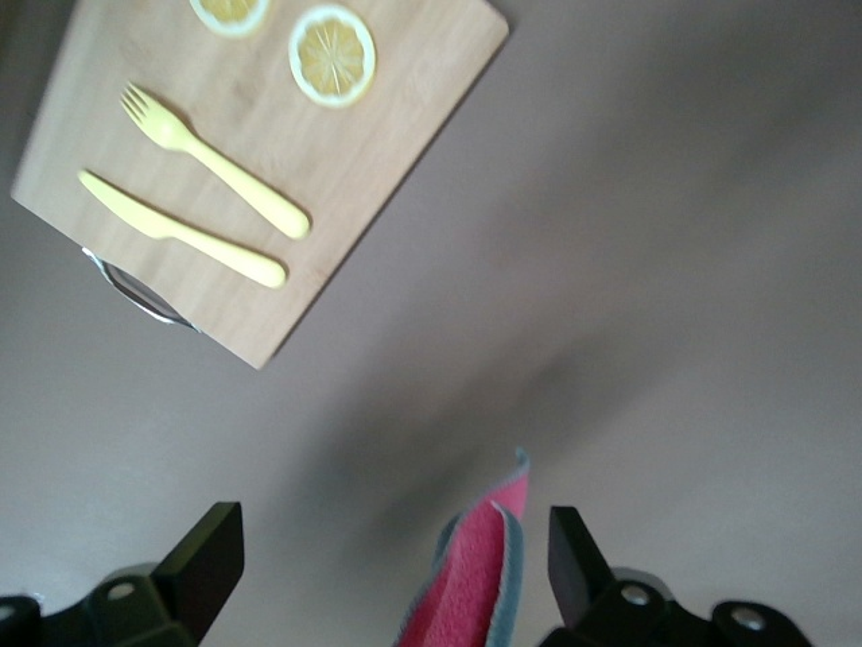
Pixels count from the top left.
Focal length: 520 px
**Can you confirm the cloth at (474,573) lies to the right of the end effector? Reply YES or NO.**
YES

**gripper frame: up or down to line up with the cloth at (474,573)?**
The gripper should go down.

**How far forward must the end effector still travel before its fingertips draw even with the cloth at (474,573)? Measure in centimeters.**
About 4.0cm along the axis.

